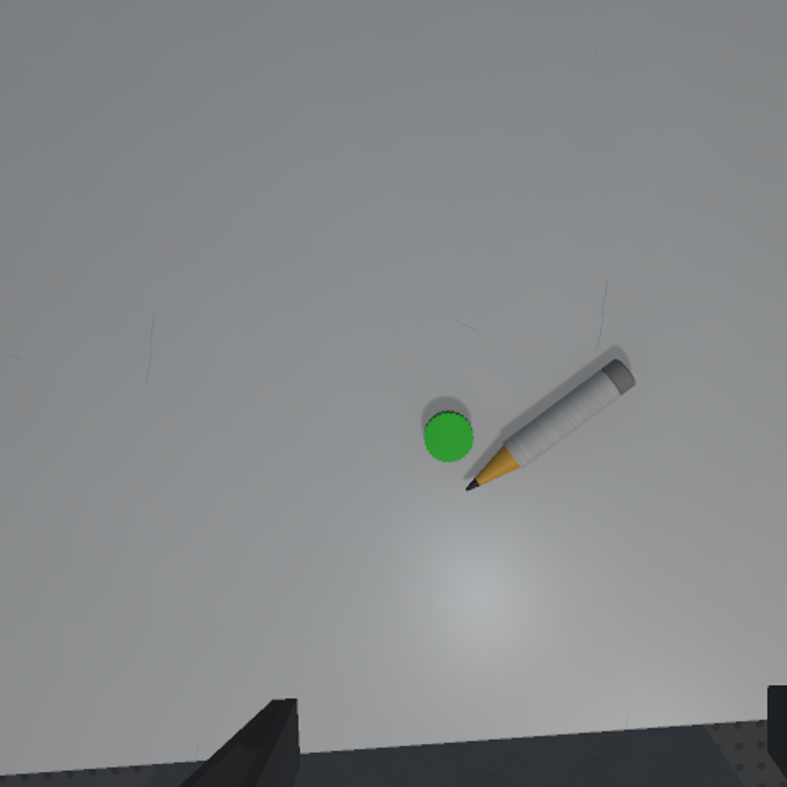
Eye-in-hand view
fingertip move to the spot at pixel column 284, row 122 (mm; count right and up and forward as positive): (-94, 160, 271)
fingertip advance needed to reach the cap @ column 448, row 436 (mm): 258
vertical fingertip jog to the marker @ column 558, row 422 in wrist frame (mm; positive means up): 7
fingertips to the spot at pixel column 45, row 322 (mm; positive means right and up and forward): (-220, 58, 269)
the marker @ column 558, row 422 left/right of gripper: right
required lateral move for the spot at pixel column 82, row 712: left
